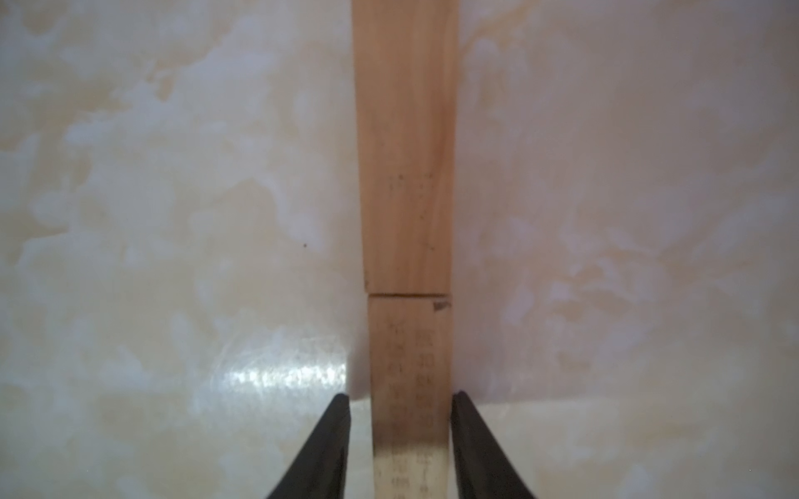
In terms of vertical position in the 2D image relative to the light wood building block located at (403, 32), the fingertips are further down.
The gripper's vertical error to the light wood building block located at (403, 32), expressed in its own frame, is 0.10 m up.
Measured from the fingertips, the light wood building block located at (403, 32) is 0.10 m away.
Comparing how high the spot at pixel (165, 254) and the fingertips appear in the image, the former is higher.
